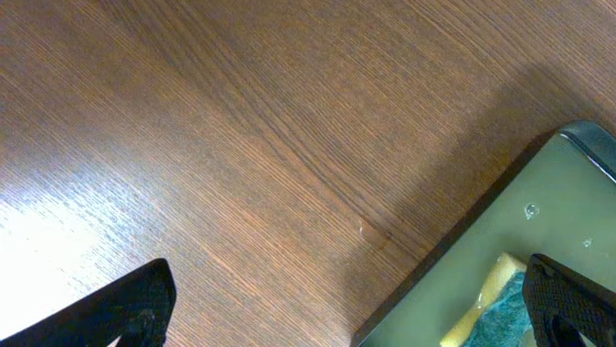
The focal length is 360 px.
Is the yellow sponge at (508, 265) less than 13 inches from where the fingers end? yes
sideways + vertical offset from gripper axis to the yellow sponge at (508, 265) 5.1 inches to the right, then 5.6 inches down
